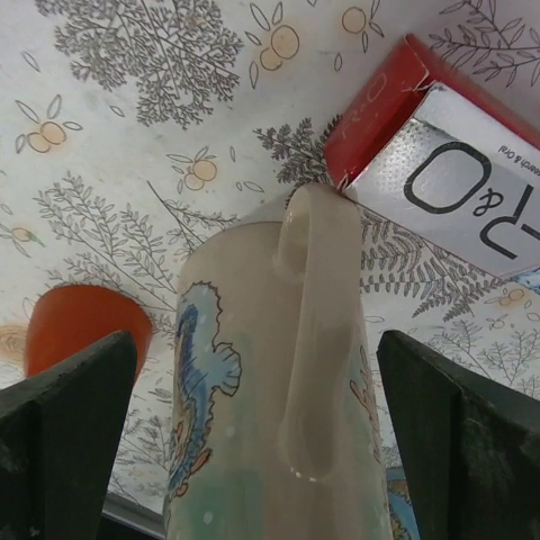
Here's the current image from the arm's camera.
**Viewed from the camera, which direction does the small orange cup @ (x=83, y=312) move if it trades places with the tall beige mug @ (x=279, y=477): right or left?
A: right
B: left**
A: right

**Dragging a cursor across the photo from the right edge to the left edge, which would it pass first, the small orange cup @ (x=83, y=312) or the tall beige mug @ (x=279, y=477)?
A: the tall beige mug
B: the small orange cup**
A: the tall beige mug

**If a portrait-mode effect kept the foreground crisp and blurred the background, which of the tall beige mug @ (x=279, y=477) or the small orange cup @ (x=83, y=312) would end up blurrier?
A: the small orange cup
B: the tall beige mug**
A: the small orange cup

